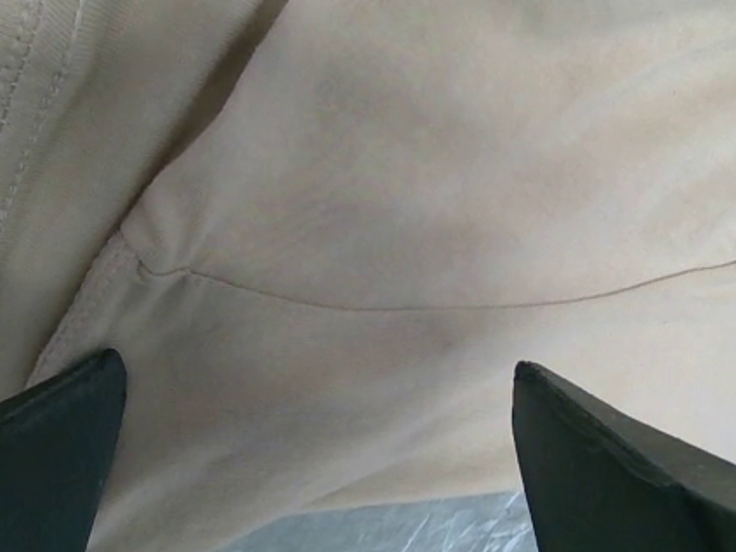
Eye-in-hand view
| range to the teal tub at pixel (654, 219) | Can't see any teal tub. |
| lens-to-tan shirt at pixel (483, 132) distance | 6.7 inches. |
